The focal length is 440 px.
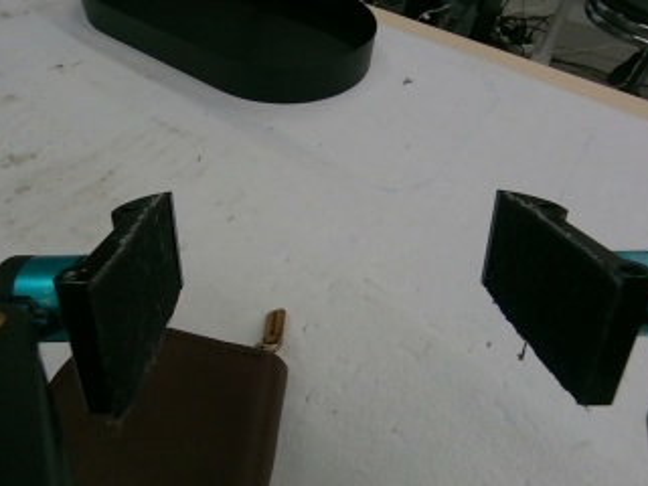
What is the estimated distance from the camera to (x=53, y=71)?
333 mm

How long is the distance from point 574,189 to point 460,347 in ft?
0.492

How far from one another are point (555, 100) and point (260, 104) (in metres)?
0.234

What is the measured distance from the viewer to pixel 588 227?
0.269 metres

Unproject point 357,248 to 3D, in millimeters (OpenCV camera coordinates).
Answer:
(18, 3, 244)

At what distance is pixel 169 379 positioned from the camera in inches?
6.47

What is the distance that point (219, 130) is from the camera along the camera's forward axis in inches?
11.83

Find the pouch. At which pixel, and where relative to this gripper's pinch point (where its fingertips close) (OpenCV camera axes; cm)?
(173, 416), offset (-5.7, 5.7, 4.4)

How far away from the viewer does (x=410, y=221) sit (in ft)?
0.852

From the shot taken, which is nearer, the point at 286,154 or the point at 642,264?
the point at 642,264

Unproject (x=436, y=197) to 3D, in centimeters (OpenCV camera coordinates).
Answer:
(6.8, -2.8, 27.5)

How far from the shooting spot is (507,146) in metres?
0.314

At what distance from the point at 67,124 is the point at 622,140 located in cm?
39.4

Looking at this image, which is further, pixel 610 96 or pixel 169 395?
pixel 610 96

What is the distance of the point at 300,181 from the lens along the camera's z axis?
274mm

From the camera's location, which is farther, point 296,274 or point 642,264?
point 296,274

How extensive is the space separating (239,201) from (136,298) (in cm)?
17.9

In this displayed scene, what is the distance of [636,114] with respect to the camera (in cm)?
35.7
